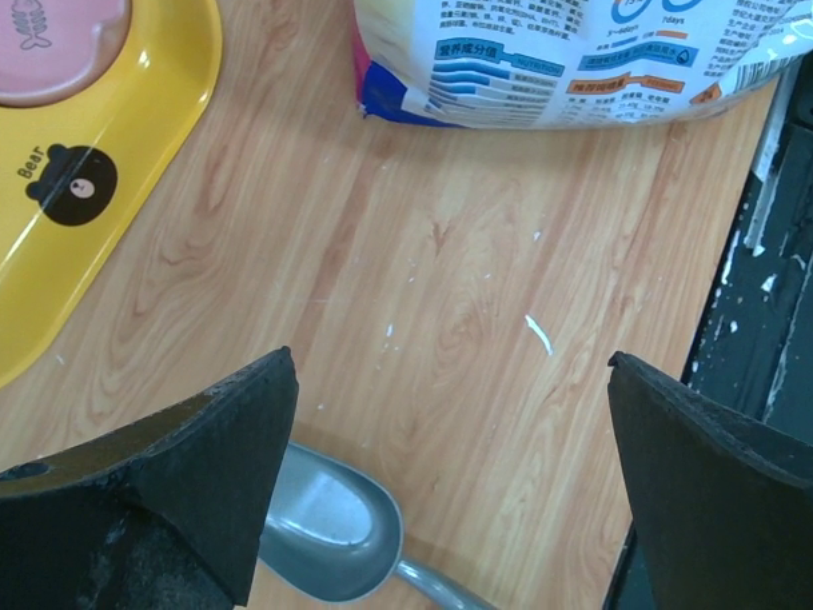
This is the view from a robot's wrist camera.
- Looking at the image, is the bag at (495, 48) situated on the gripper's left or right?
- right
- how far r the fingers from the pink bowl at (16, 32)
Roughly is fine.
- 398 mm
- How far must I push the gripper forward so the fingertips line up with the grey metal scoop? Roughly is fine.
- 30 mm
- how far do the fingers have to go forward to get to the bag
Roughly is fine.
- 206 mm
